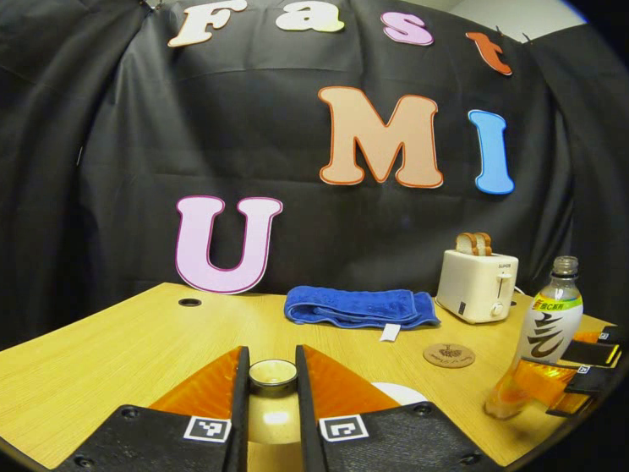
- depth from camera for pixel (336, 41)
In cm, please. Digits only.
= 65.7
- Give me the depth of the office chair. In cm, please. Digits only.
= not in the image
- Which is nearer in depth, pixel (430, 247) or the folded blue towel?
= folded blue towel
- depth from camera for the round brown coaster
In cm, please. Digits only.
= 35.0
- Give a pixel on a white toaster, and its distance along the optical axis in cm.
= (478, 285), 46.1 centimeters
